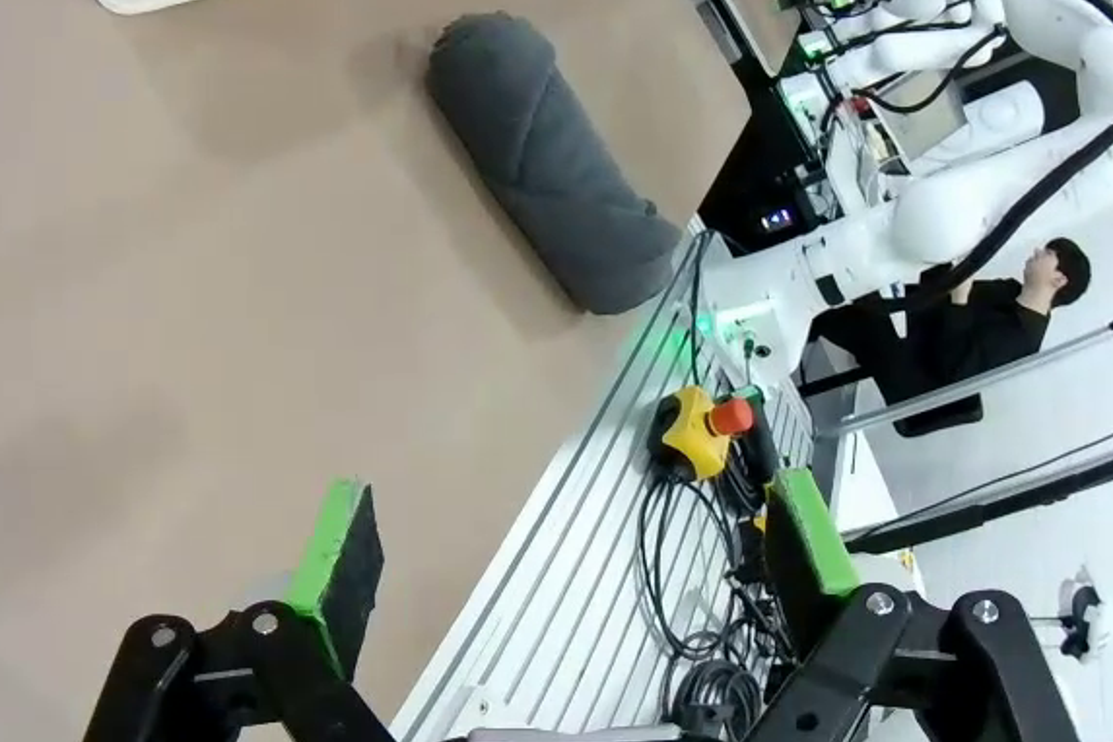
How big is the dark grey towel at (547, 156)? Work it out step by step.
True size: about 20.8 cm
Opposite edges: (455, 21), (645, 300)
Size in pixels = sqrt((645 - 455)^2 + (300 - 21)^2) = 338 px
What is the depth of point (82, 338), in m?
0.218
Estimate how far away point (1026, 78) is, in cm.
353.8
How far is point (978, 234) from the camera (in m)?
0.735
